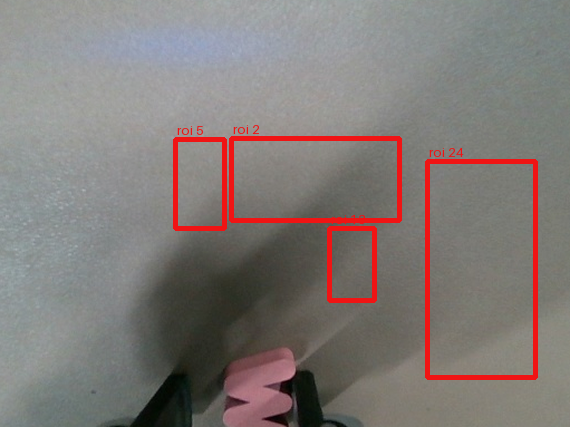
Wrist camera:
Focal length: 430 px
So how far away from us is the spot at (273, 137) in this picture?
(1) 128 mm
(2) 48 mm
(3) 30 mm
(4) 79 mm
1
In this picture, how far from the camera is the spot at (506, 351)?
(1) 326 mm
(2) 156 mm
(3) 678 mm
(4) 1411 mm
2
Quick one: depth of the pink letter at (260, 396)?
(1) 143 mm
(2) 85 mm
1
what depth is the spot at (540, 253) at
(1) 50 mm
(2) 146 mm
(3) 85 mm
2
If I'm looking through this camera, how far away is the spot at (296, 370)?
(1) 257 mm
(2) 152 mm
2
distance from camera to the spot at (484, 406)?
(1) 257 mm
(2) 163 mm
2
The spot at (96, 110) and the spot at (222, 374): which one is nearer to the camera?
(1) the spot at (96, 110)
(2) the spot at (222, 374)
1
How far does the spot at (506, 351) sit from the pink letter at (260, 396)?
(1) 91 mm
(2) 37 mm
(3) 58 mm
1
